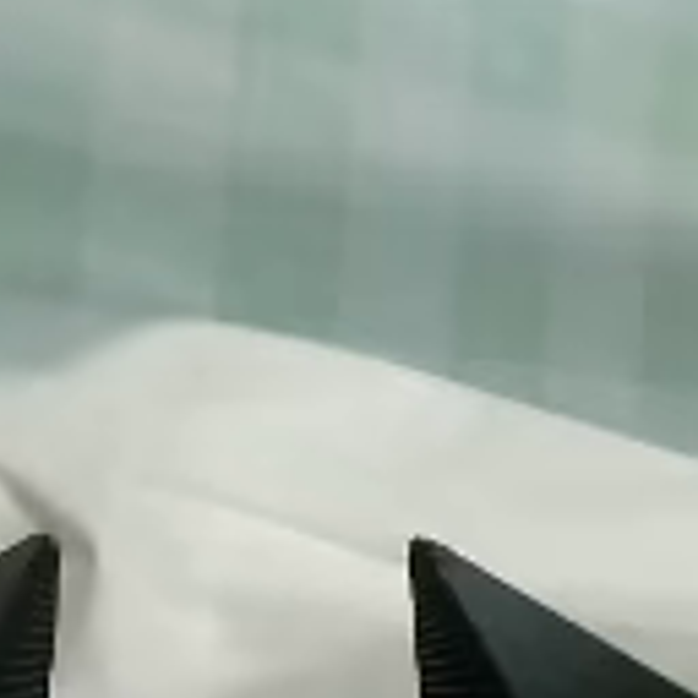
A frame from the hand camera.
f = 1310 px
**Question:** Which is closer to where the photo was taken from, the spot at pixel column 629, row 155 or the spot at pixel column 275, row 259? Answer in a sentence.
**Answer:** From the camera's viewpoint, the closer of the spot at pixel column 629, row 155 and the spot at pixel column 275, row 259 is the spot at pixel column 275, row 259.

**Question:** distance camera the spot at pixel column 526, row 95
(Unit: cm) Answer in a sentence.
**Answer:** The spot at pixel column 526, row 95 is at a depth of 39.8 centimetres.

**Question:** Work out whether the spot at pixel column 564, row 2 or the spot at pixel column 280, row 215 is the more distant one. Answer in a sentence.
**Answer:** Given the spot at pixel column 564, row 2 and the spot at pixel column 280, row 215, the farther one from the lens is the spot at pixel column 564, row 2.

